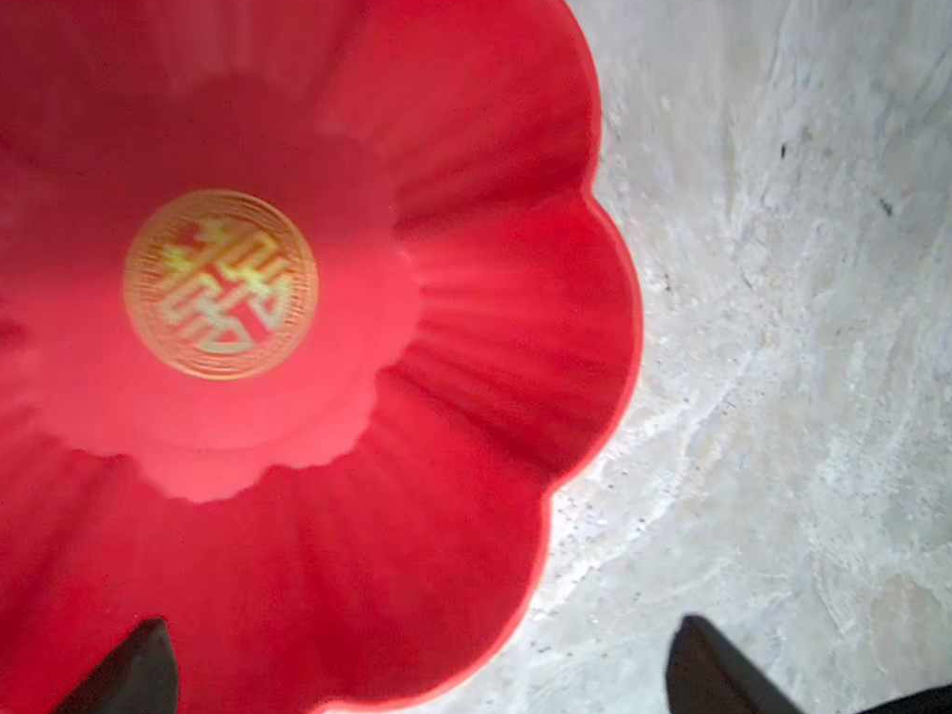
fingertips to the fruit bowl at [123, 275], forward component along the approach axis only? about 4.9 inches
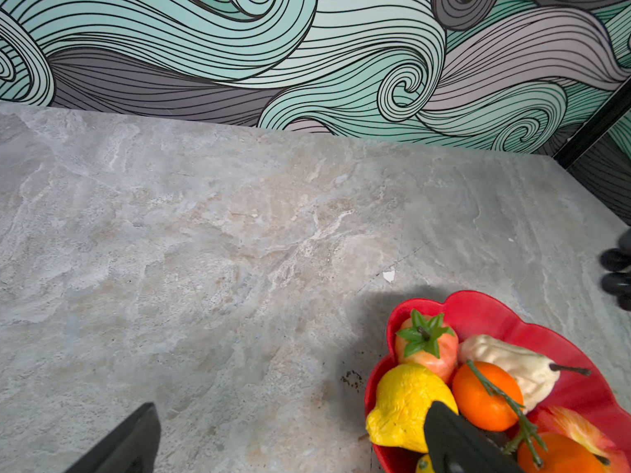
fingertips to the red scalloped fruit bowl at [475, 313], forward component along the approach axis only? about 6.8 inches
